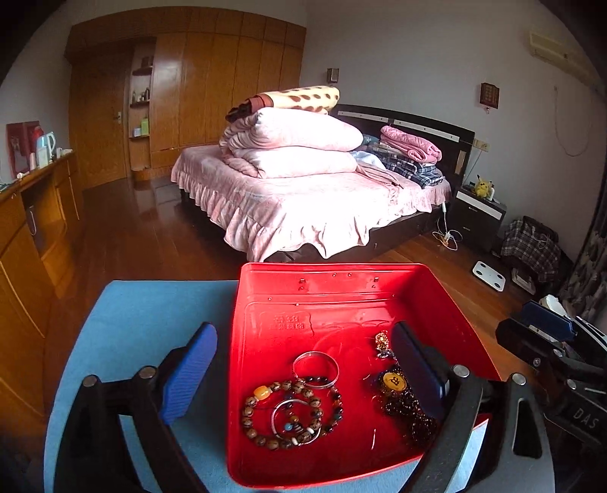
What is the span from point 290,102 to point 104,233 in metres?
1.707

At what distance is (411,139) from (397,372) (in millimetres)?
1646

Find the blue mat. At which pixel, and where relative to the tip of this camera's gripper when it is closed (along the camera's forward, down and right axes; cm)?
[152, 311], offset (13.1, 3.7, -20.4)

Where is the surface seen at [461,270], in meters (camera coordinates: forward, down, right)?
(1.390, 0.090, 1.126)

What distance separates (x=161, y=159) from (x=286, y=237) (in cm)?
271.5

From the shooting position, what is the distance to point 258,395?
0.189 m

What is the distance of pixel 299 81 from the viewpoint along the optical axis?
117.63 inches

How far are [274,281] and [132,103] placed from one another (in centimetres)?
339.8

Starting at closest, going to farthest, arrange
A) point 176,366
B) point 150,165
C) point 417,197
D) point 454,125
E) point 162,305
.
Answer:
point 176,366, point 162,305, point 417,197, point 454,125, point 150,165

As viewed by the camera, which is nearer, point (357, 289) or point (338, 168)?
point (357, 289)

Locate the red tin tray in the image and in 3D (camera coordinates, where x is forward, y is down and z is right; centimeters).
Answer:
[342,281], at (30.0, 3.0, 5.0)

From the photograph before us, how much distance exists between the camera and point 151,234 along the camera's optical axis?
1.439 meters

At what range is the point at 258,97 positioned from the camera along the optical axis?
31.57 inches

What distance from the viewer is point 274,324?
27.9 centimetres

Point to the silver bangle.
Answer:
(316,369)

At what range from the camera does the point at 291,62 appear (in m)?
2.724

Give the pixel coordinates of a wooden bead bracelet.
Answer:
(292,413)

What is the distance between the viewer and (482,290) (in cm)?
122.2

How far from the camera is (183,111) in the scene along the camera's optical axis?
2281 mm

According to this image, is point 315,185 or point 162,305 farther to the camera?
point 315,185

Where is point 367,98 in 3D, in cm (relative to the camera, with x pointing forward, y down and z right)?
(232.1, -198.8, 78.9)
